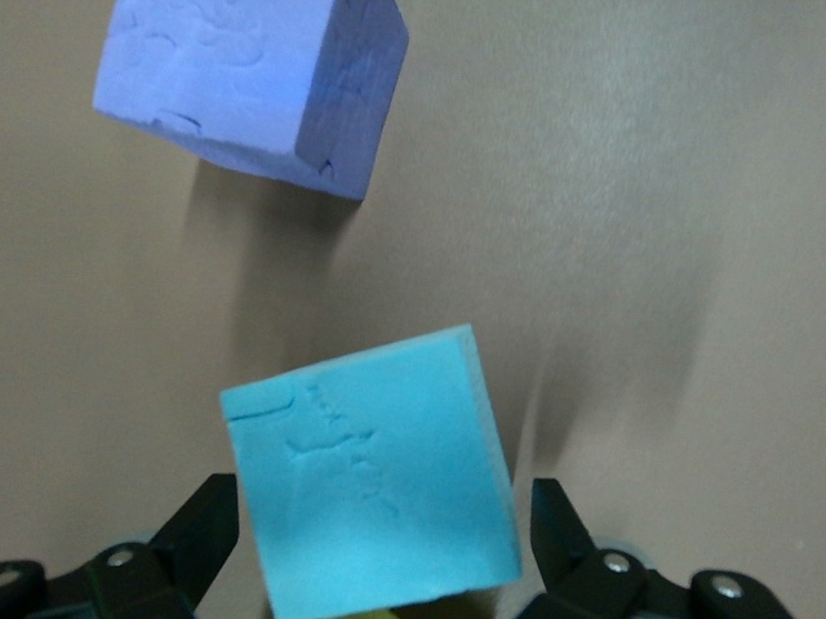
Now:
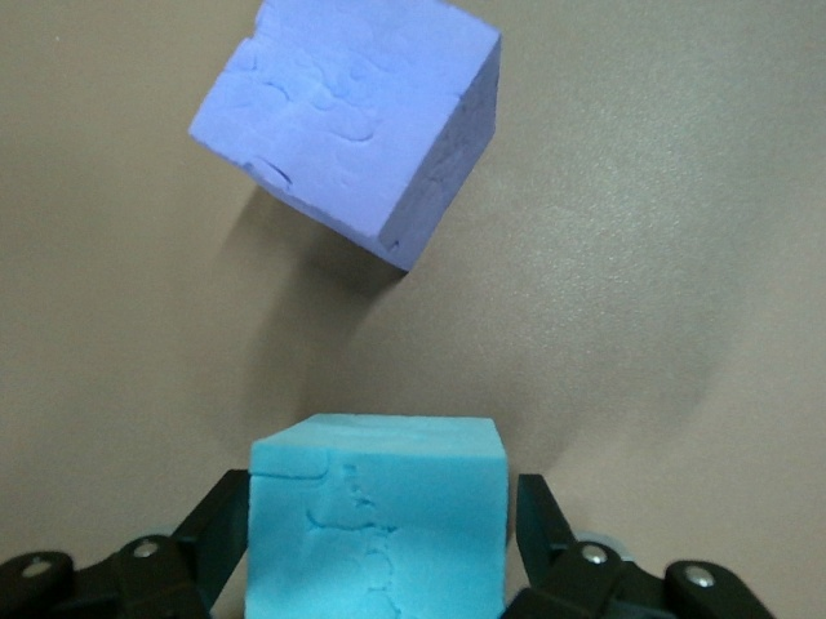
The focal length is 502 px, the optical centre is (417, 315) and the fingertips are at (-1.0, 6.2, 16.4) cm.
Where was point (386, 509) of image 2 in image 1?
[359, 417]
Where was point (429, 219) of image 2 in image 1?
[362, 138]
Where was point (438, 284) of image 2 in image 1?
[396, 206]
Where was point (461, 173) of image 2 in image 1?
[383, 84]
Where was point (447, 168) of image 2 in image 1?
[359, 76]
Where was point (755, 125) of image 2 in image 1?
out of view
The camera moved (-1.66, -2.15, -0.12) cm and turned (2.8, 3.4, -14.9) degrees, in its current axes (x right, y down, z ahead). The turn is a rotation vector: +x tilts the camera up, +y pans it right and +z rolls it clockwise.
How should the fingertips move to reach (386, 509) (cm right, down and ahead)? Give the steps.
In image 1: (359, 417)
Lens distortion: small
Without the rotation = (359, 417) rotated by (-2.8, -3.4, 14.9) degrees = (300, 421)
Shift in y = 421 - 509 = -88 px
Pixels from centre = 421 - 315 = 106 px
Depth = (focal length * move down - pixels from centre * move ahead) / shift = (502 * (-2.15) - 106 * (-0.12)) / (-88) = (-1079.3 - (-12.72)) / (-88) = -1066.58 / (-88) = 12.1 cm
Right of the camera = (x - centre x) * depth / focal length = (386 - 417) * 12.1 / 502 = -0.7 cm
Down from the camera = (y - centre y) * depth / focal length = (509 - 315) * 12.1 / 502 = 4.7 cm
Offset = (right, down, depth) - fingertips = (-0.7, 4.7, 12.1) - (-1.0, 6.2, 16.4) = (0.3, -1.5, -4.3) cm
Is that point where the fingertips would close? no
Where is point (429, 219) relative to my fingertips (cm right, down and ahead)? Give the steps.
In image 1: (362, 138)
Lens distortion: small
Without the rotation = (362, 138) rotated by (-2.8, -3.4, 14.9) degrees = (377, 152)
Shift in y = 152 - 219 = -67 px
Pixels from centre = 152 - 315 = -163 px
Depth = (focal length * move down - pixels from centre * move ahead) / shift = (502 * (-2.15) - (-163) * (-0.12)) / (-67) = (-1079.3 - 19.56) / (-67) = -1098.86 / (-67) = 16.4 cm
Right of the camera = (x - centre x) * depth / focal length = (429 - 417) * 16.4 / 502 = 0.4 cm
Down from the camera = (y - centre y) * depth / focal length = (219 - 315) * 16.4 / 502 = -3.1 cm
Offset = (right, down, depth) - fingertips = (0.4, -3.1, 16.4) - (-1.0, 6.2, 16.4) = (1.4, -9.3, 0.0) cm
Is that point where the fingertips would close? no
